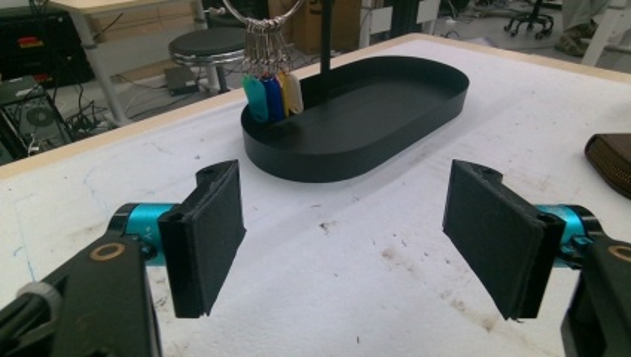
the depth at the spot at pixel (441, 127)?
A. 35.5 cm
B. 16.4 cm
A. 35.5 cm
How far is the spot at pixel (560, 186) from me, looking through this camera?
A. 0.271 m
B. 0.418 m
A. 0.271 m
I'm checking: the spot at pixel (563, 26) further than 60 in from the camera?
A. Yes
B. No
A. Yes
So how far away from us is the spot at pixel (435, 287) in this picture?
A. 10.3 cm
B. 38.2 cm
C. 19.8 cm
C. 19.8 cm
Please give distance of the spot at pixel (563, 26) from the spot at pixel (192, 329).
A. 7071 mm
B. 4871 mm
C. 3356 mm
C. 3356 mm
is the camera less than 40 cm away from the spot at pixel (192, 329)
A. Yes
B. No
A. Yes
